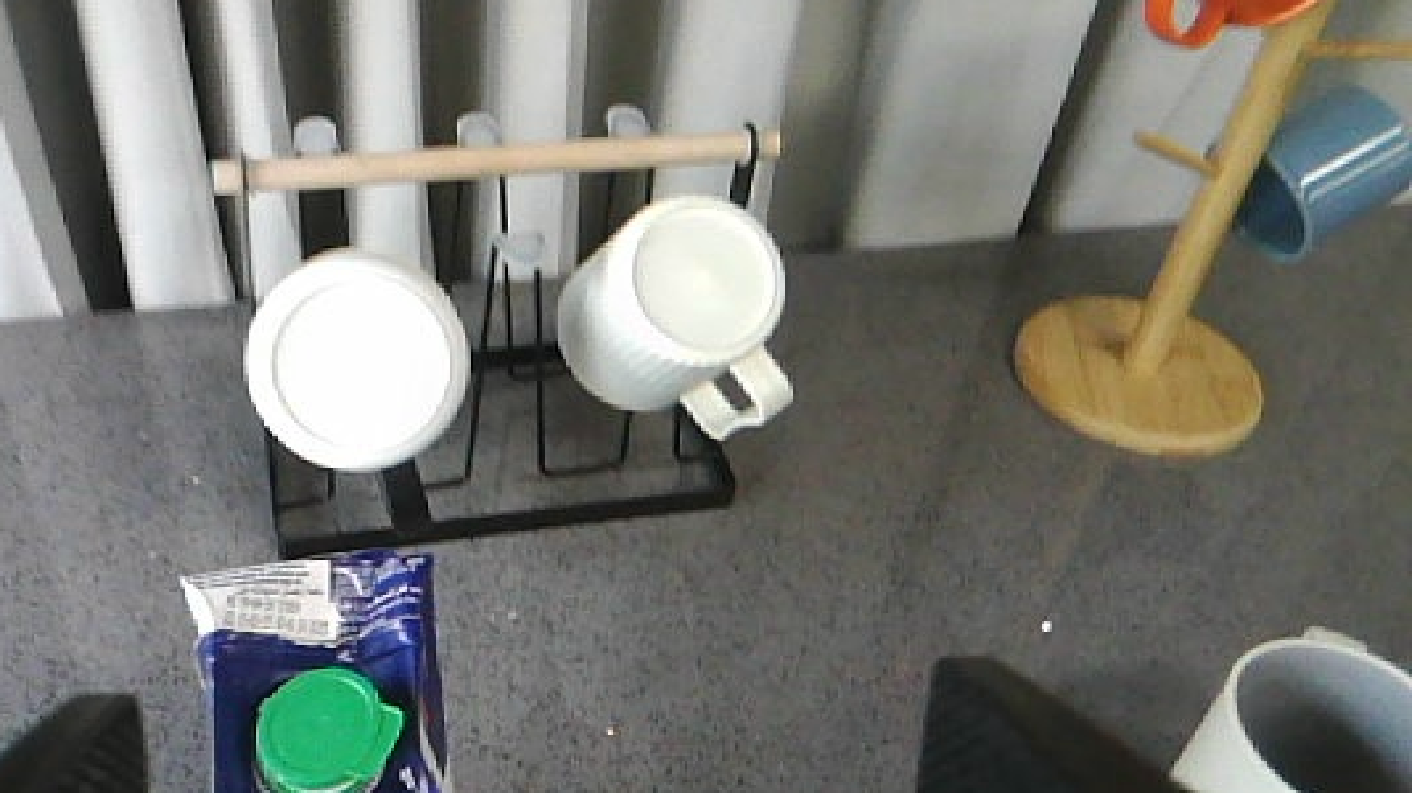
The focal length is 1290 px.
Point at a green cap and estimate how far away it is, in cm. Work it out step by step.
Pixel: (329, 730)
Edge pixels: (257, 737), (397, 737)
Apparent span = 397 − 257 = 140 px
Physical span ≈ 3.4 cm
Distance = focal length × physical span / apparent span = 1290 × 3.4 / 140 = 31.3 cm
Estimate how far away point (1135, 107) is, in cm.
80.8
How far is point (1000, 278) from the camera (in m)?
0.814
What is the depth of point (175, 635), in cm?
57.5
